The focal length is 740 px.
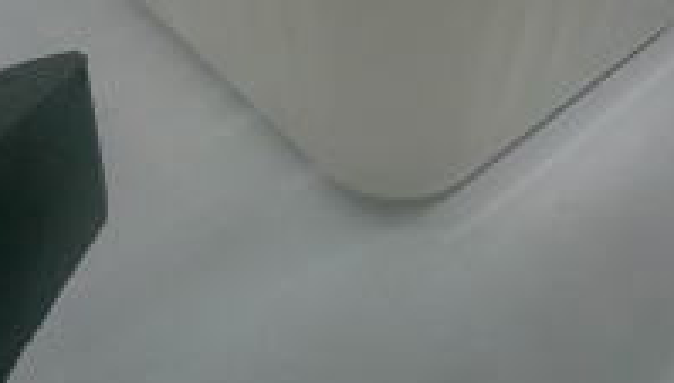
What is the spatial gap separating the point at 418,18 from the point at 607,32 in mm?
71

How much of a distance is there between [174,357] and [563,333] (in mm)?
78

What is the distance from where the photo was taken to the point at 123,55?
0.211 metres

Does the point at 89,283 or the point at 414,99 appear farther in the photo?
the point at 89,283

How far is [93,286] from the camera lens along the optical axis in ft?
0.537

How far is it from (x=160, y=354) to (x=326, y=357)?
3.3cm

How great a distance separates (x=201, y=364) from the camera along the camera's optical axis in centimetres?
15.1

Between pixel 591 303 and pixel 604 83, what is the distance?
7.0 cm

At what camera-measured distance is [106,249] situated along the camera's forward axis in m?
0.169

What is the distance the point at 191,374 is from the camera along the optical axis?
0.149 m

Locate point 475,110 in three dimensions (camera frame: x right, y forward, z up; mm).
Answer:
(28, 145, 16)

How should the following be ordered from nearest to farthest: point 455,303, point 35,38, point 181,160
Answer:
1. point 455,303
2. point 181,160
3. point 35,38

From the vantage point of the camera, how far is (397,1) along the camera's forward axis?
11.7cm

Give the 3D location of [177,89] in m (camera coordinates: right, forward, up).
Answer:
(-0.043, 0.201, 0.028)

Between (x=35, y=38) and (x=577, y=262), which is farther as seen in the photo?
(x=35, y=38)

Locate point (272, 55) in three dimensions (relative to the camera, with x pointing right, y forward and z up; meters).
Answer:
(-0.014, 0.157, 0.029)

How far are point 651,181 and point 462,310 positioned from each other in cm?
5.9

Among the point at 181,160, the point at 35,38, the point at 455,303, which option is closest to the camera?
the point at 455,303

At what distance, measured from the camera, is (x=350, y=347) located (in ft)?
0.497

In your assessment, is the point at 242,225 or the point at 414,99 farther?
the point at 242,225

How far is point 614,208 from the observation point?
17.0 centimetres

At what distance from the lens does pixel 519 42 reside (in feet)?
0.453

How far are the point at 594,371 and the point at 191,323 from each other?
0.266 feet
